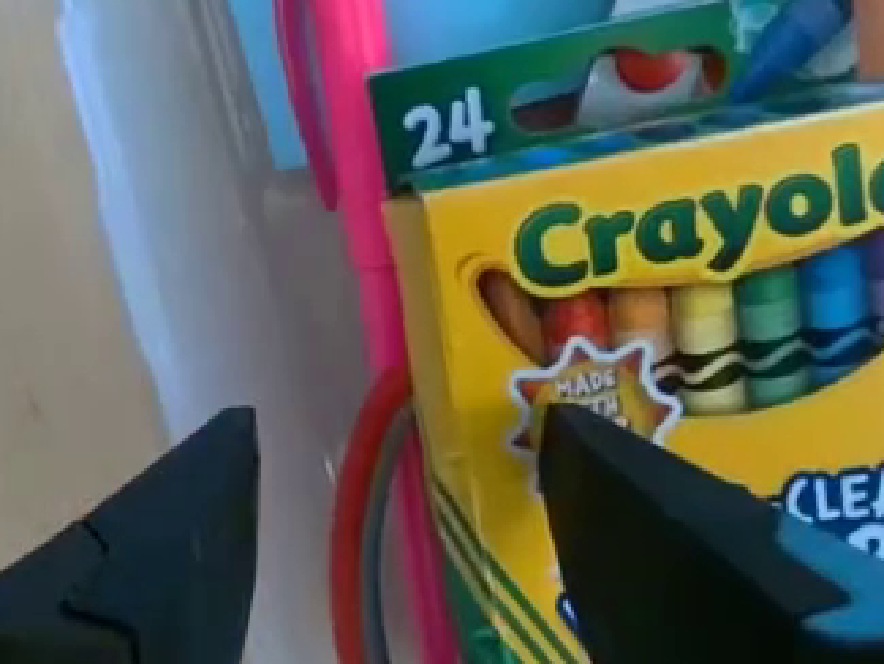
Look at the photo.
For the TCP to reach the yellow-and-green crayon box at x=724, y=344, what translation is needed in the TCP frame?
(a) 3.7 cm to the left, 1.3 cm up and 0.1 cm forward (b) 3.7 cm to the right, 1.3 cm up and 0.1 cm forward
(b) 3.7 cm to the right, 1.3 cm up and 0.1 cm forward

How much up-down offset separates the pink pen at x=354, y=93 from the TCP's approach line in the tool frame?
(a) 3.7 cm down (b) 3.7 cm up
(b) 3.7 cm up

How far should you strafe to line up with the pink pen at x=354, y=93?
0.7 cm to the left

